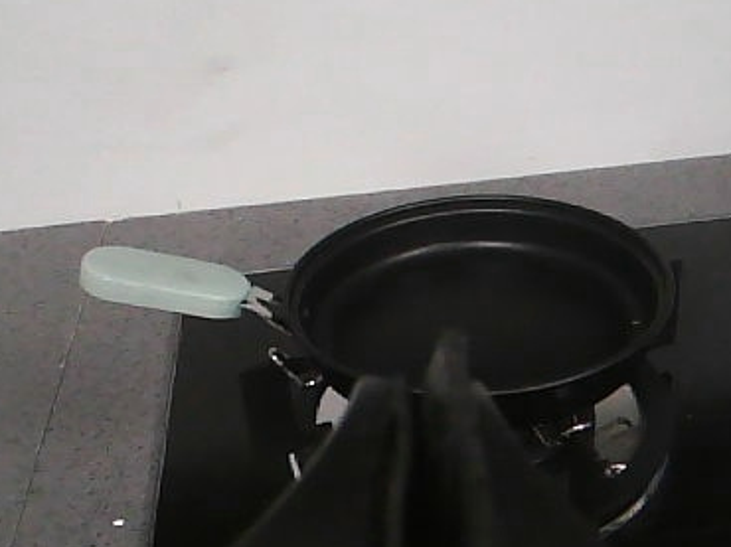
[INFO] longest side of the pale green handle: 0.06 m
